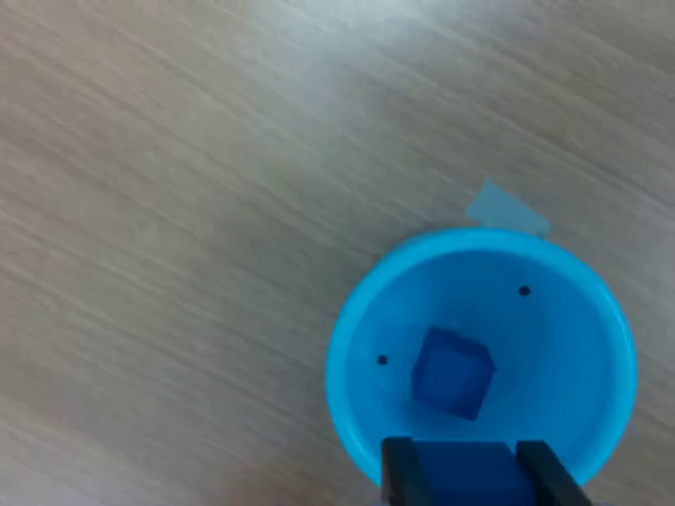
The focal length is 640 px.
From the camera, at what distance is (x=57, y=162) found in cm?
28.1

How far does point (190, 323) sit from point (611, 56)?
0.210 m

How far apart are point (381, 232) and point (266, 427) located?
10.5 centimetres

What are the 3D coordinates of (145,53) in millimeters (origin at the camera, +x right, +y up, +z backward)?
(-80, 84, -270)

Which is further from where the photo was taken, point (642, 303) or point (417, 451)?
point (642, 303)

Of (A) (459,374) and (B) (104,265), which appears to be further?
(B) (104,265)

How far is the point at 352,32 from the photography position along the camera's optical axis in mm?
265

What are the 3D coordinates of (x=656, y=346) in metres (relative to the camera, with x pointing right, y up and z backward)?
(0.138, -0.039, -0.282)

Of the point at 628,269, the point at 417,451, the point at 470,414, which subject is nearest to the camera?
the point at 417,451

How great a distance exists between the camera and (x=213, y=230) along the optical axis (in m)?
0.282

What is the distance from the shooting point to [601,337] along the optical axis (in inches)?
8.40

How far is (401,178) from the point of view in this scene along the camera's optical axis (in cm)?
27.4

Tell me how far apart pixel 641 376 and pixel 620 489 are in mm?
54

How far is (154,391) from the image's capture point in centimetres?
29.7

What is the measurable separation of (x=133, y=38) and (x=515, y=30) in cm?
15.6

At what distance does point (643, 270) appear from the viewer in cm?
27.6

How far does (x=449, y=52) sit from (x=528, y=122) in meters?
0.044

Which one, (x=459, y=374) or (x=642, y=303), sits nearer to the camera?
(x=459, y=374)

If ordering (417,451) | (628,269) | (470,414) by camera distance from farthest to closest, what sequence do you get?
(628,269)
(470,414)
(417,451)

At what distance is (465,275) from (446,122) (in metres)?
0.065

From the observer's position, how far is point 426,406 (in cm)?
27.9

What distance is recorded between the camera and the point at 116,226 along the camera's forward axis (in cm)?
28.4

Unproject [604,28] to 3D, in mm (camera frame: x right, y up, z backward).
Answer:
(107, 90, -260)
